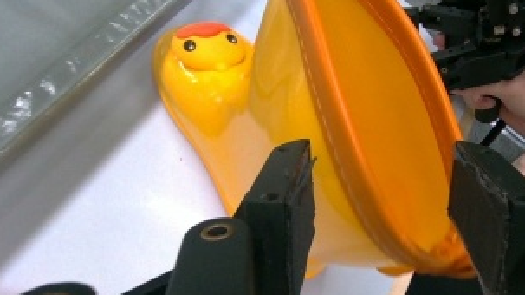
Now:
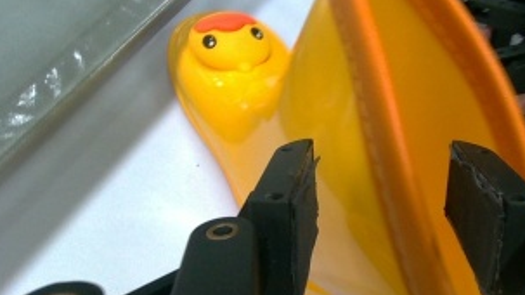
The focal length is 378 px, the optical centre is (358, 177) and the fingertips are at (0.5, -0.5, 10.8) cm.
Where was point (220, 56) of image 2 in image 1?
[199, 57]
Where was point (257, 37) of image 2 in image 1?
[232, 42]
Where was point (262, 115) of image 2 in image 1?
[235, 108]
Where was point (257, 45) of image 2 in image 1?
[232, 48]
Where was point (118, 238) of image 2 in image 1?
[108, 226]
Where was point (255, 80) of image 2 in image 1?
[231, 78]
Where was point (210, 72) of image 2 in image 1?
[190, 72]
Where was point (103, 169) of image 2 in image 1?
[93, 162]
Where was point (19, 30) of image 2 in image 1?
[18, 42]
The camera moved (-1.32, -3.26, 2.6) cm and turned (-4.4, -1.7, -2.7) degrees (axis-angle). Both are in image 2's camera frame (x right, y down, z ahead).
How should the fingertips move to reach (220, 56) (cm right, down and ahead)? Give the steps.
Match in image 1: (199, 57)
Lens distortion: small
Without the rotation = (199, 57) rotated by (4.4, 1.7, 2.7) degrees = (214, 19)
Shift in y = 19 - 56 = -37 px
Pixels from centre = 19 - 177 = -158 px
Depth = (focal length · move down - pixels from centre · move ahead) / shift = (378 · (-3.26) - (-158) · 2.6) / (-37) = (-1232.28 - (-410.8)) / (-37) = -821.48 / (-37) = 22.2 cm
Right of the camera = (x - centre x) · depth / focal length = (220 - 358) · 22.2 / 378 = -8.1 cm
Down from the camera = (y - centre y) · depth / focal length = (56 - 177) · 22.2 / 378 = -7.1 cm
Offset = (right, down, depth) - fingertips = (-8.1, -7.1, 22.2) - (0.5, -0.5, 10.8) = (-8.6, -6.6, 11.4) cm
Is that point where the fingertips would close? no
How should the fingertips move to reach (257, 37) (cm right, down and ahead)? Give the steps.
Match in image 1: (232, 42)
Lens distortion: small
Without the rotation = (232, 42) rotated by (4.4, 1.7, 2.7) degrees = (248, 4)
Shift in y = 4 - 37 = -33 px
Pixels from centre = 4 - 177 = -173 px
Depth = (focal length · move down - pixels from centre · move ahead) / shift = (378 · (-3.26) - (-173) · 2.6) / (-33) = (-1232.28 - (-449.8)) / (-33) = -782.48 / (-33) = 23.7 cm
Right of the camera = (x - centre x) · depth / focal length = (257 - 358) · 23.7 / 378 = -6.3 cm
Down from the camera = (y - centre y) · depth / focal length = (37 - 177) · 23.7 / 378 = -8.8 cm
Offset = (right, down, depth) - fingertips = (-6.3, -8.8, 23.7) - (0.5, -0.5, 10.8) = (-6.8, -8.3, 12.9) cm
Is that point where the fingertips would close? no
